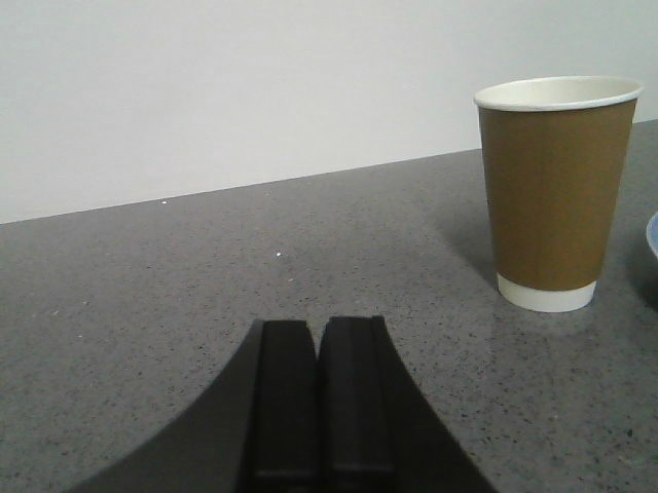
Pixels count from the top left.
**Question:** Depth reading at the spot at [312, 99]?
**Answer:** 62.7 cm

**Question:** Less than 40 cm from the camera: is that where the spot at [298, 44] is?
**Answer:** nope

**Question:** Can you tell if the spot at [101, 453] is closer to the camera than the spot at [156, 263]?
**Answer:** yep

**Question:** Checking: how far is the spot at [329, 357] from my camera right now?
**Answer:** 9.5 cm

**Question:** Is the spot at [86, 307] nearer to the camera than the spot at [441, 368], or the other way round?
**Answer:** the spot at [441, 368]

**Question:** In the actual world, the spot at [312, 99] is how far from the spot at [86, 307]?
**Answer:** 36.2 cm

